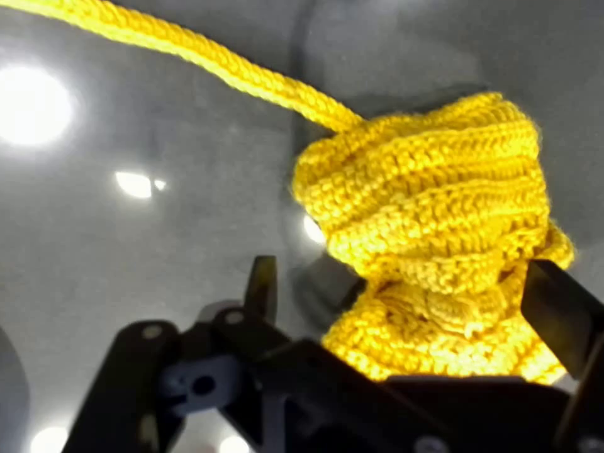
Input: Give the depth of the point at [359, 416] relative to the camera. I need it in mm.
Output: 76 millimetres
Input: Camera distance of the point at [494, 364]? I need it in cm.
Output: 19.0 centimetres
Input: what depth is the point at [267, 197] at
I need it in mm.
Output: 249 millimetres
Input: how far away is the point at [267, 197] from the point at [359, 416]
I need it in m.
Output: 0.182 metres
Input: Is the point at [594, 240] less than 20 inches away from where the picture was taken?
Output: yes
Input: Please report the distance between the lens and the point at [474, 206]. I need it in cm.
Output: 19.2 centimetres
